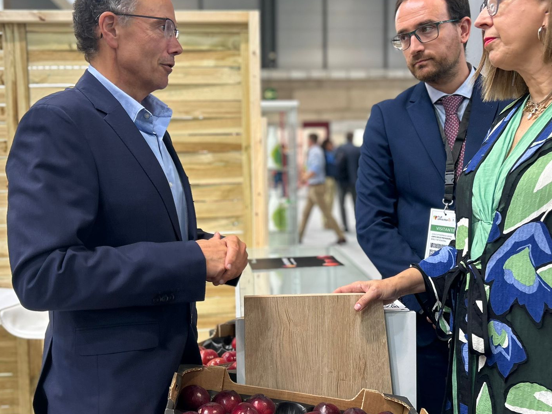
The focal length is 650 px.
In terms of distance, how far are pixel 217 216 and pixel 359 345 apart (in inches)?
89.9

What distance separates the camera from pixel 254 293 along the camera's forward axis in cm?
240

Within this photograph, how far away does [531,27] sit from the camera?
1.29 m

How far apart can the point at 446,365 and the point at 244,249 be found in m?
0.83

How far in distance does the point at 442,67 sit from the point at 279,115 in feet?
28.2

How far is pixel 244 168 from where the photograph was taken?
366 cm

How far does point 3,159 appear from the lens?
11.4ft

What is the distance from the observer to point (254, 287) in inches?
95.8

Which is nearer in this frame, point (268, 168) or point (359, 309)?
point (359, 309)

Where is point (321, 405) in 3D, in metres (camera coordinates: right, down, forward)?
(0.09, 0.40, 1.30)

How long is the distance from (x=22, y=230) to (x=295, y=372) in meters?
0.66

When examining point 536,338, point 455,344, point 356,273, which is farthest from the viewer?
point 356,273

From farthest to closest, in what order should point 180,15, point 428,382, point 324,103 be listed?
point 324,103 > point 180,15 > point 428,382

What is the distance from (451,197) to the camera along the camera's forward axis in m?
1.89

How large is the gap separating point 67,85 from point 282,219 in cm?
533

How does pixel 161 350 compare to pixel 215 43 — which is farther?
pixel 215 43

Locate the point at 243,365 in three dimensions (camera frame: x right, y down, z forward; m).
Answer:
(-0.07, 0.36, 1.48)

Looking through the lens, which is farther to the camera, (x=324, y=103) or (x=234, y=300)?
(x=324, y=103)

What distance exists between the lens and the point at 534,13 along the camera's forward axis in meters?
1.29

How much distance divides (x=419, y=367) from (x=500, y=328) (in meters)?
0.75

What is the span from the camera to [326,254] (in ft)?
9.84

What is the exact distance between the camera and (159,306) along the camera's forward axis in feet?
4.75

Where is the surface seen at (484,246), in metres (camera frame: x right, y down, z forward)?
(0.43, 0.08, 1.32)
